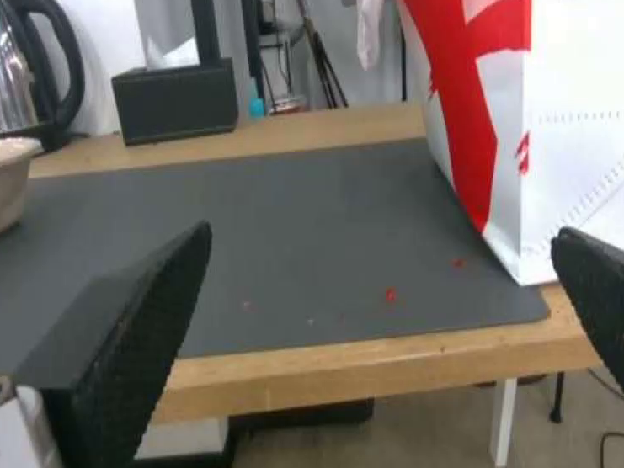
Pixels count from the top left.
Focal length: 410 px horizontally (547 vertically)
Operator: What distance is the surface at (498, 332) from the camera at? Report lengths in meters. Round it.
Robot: It's 0.25m away.
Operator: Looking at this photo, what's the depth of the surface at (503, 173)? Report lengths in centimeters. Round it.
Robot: That's 28cm.
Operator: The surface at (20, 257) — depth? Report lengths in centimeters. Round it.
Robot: 43cm.
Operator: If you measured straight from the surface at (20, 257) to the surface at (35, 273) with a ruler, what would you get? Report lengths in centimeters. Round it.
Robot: Estimated: 5cm.
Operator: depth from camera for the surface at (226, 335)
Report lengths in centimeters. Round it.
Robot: Roughly 29cm from the viewpoint.
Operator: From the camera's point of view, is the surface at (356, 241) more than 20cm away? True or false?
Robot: true
